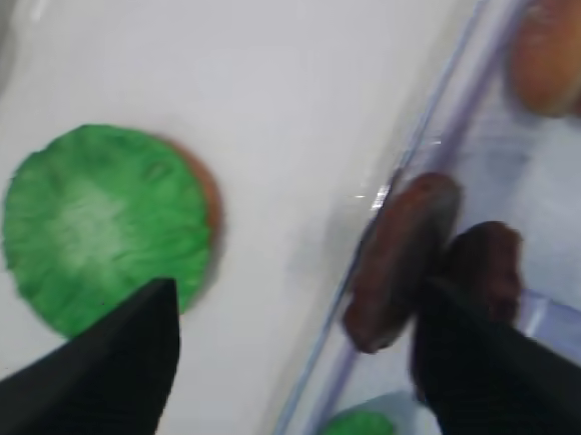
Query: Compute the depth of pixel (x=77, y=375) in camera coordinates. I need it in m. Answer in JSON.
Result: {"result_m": 0.076}
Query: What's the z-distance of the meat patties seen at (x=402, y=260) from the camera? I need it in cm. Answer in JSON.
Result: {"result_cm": 20.8}
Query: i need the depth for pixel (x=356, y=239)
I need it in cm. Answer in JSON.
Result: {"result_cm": 28.9}
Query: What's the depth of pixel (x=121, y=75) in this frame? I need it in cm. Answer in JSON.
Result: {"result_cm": 28.8}
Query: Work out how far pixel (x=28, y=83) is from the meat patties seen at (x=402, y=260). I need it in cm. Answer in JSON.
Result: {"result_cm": 24.1}
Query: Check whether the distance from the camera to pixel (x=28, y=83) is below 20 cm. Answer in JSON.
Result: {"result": false}
